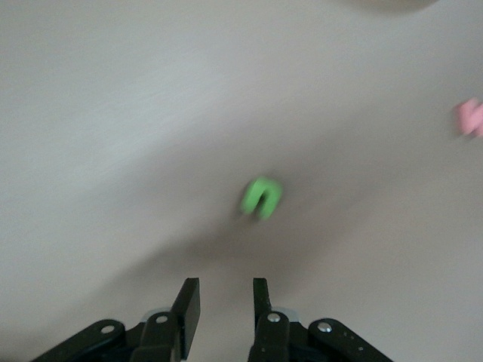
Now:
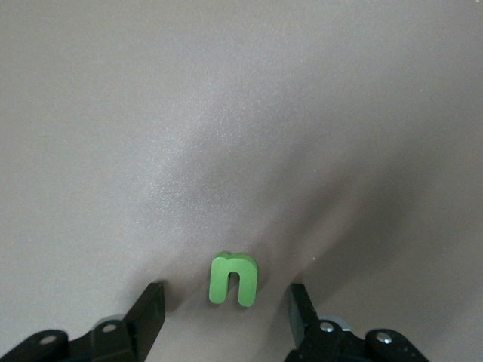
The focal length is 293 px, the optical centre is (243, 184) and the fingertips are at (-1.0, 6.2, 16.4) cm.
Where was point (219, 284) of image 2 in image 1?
[252, 199]
